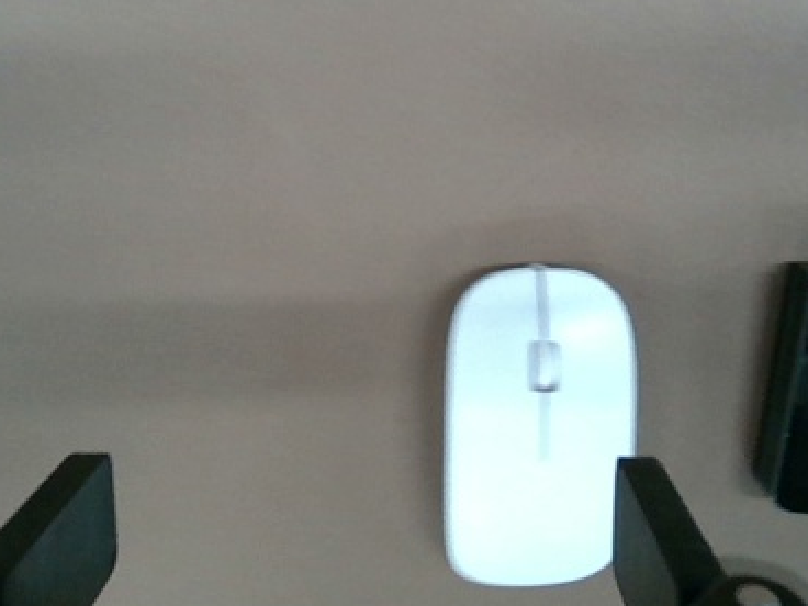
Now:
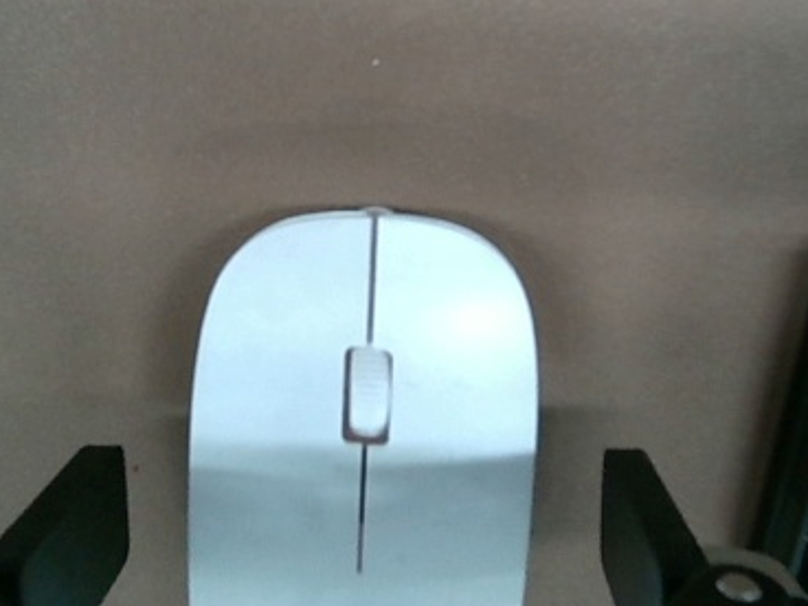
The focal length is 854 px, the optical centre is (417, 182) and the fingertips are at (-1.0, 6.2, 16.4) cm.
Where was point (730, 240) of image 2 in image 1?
[731, 269]
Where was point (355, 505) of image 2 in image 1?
[537, 426]
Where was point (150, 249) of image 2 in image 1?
[411, 292]
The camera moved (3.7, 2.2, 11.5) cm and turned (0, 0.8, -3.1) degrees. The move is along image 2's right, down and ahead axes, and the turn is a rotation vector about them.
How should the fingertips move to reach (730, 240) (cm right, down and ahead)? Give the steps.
In image 1: (731, 269)
Lens distortion: small
Without the rotation = (731, 269) rotated by (0, -0.8, 3.1) degrees = (712, 285)
Disparity in y = 285 - 240 = 45 px
Pixels from centre = 285 - 182 = 103 px
Depth = (focal length × move down - pixels from centre × move ahead) / disparity = (854 × 2.2 - 103 × 11.5) / 45 = (1878.8 - 1184.5) / 45 = 694.3 / 45 = 15.4 cm
Right of the camera = (x - centre x) × depth / focal length = (730 - 417) × 15.4 / 854 = 5.6 cm
Down from the camera = (y - centre y) × depth / focal length = (240 - 182) × 15.4 / 854 = 1.0 cm
Offset = (right, down, depth) - fingertips = (5.6, 1.0, 15.4) - (-1.0, 6.2, 16.4) = (6.6, -5.2, -1.0) cm
Would the fingertips close on that exact spot? no
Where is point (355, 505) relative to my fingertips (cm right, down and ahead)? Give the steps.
In image 1: (537, 426)
Lens distortion: small
Without the rotation = (537, 426) rotated by (0, -0.8, 3.1) degrees = (512, 431)
Disparity in x = 512 - 355 = 157 px
Pixels from centre = 512 - 417 = 95 px
Depth = (focal length × move right - pixels from centre × move ahead) / disparity = (854 × 3.7 - 95 × 11.5) / 157 = (3159.8 - 1092.5) / 157 = 2067.3 / 157 = 13.2 cm
Right of the camera = (x - centre x) × depth / focal length = (355 - 417) × 13.2 / 854 = -1.0 cm
Down from the camera = (y - centre y) × depth / focal length = (505 - 182) × 13.2 / 854 = 5.0 cm
Offset = (right, down, depth) - fingertips = (-1.0, 5.0, 13.2) - (-1.0, 6.2, 16.4) = (0.0, -1.2, -3.2) cm
Would the fingertips close on that exact spot? maybe
